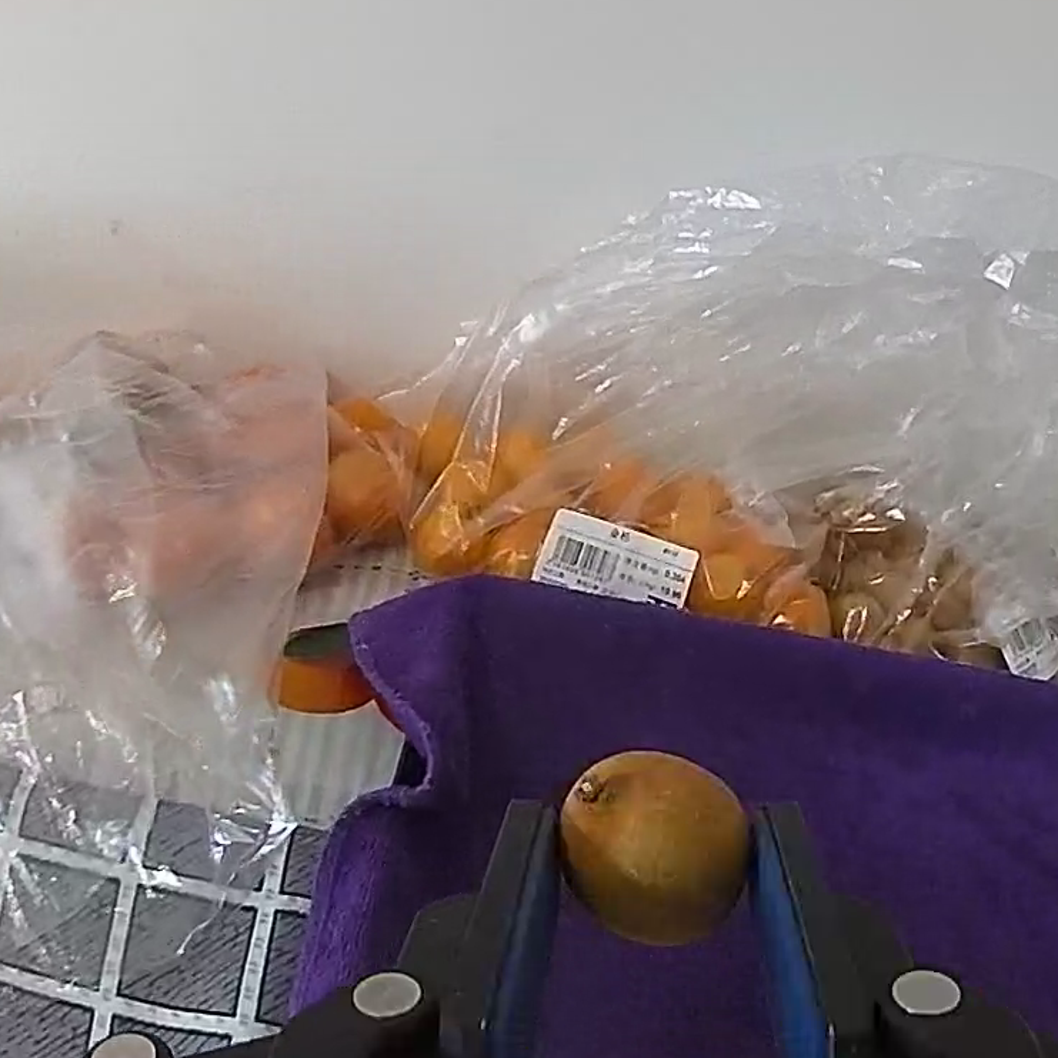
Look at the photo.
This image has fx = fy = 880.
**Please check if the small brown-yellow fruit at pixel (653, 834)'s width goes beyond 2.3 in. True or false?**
False

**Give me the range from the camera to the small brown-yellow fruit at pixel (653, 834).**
~4 in

